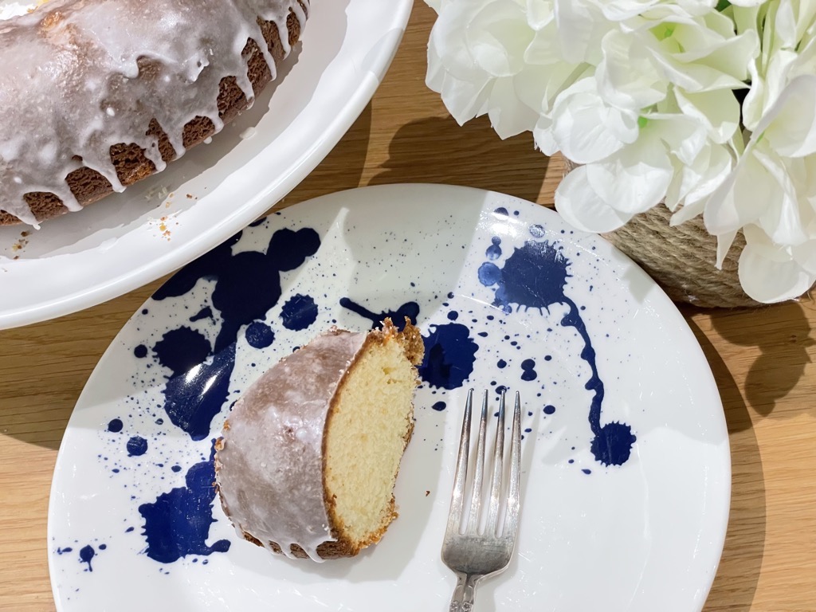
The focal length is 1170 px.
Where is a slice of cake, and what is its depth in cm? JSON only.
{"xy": [321, 443], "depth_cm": 40.9}
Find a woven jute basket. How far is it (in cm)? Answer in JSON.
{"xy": [681, 259], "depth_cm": 42.6}
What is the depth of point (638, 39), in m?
0.336
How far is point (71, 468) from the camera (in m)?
0.434
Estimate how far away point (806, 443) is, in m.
0.433
